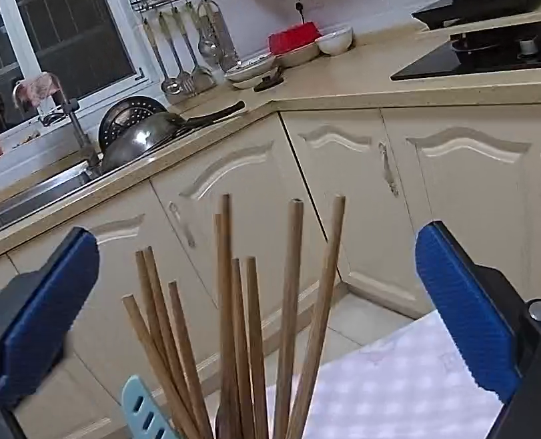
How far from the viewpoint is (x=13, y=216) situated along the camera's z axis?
1113 millimetres

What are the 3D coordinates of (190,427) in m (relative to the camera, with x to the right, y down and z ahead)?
(-0.039, 0.110, 0.191)

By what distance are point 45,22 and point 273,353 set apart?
4.906 feet

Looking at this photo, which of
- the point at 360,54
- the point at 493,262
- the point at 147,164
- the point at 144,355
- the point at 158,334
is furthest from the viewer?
the point at 360,54

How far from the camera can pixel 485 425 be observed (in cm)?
25.1

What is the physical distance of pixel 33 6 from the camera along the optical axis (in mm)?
1265

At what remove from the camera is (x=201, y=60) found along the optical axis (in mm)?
1595

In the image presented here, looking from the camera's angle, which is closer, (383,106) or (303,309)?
(383,106)

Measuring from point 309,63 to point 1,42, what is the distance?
1.256 metres

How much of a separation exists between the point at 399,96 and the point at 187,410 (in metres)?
0.743

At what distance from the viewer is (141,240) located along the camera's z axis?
3.459 ft

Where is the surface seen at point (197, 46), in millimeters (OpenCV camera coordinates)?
(-302, -705, 1570)

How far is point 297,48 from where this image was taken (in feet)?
5.059

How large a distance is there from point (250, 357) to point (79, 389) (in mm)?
1119

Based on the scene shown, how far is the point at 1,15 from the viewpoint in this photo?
1211 mm

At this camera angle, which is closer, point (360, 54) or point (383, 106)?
point (383, 106)

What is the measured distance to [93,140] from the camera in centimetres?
141.1

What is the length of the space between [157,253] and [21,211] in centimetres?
49.4

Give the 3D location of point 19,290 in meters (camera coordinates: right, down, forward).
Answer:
(-0.059, 0.021, 0.085)

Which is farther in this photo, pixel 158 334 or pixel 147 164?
pixel 147 164

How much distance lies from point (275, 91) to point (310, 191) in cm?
33.5

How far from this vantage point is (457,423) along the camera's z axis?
26.5cm

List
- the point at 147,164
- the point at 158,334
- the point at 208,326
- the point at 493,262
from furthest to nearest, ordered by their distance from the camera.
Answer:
1. the point at 208,326
2. the point at 147,164
3. the point at 493,262
4. the point at 158,334
